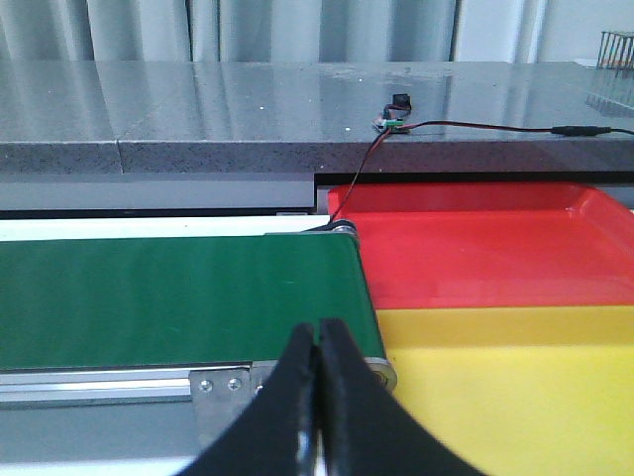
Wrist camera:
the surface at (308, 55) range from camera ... 114 cm
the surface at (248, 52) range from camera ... 114 cm
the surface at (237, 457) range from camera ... 6 cm
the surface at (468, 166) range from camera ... 57 cm
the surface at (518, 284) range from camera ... 47 cm
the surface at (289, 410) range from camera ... 8 cm
